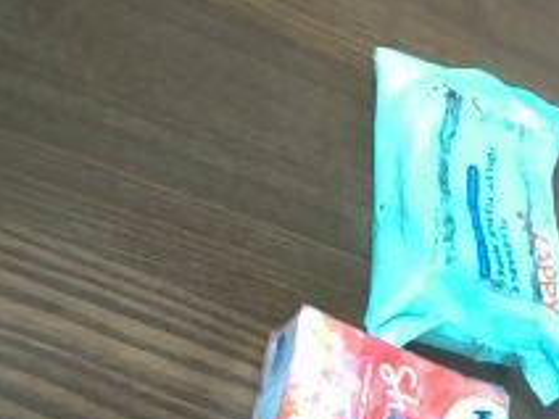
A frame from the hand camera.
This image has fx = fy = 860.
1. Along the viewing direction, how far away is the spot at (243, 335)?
26.8 cm
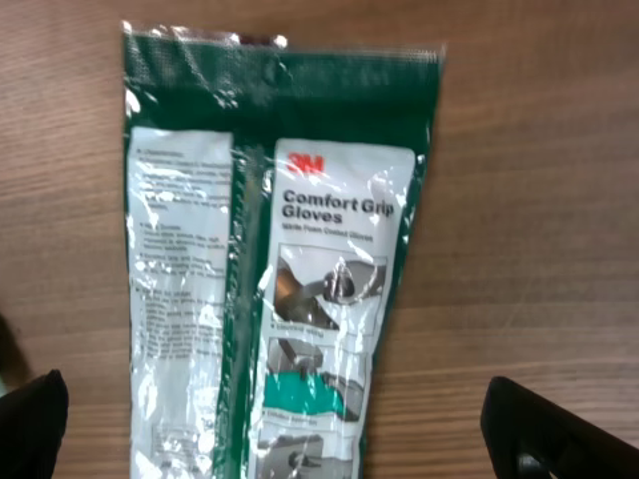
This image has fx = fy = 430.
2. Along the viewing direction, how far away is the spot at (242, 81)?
19.0 cm
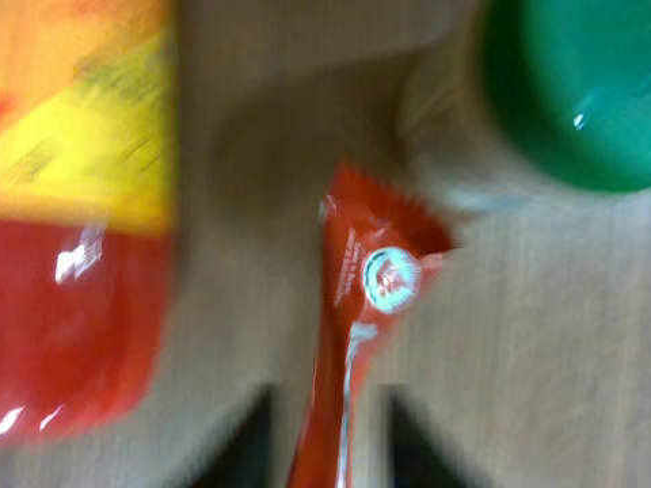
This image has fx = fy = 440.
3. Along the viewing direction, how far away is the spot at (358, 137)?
16.4 cm
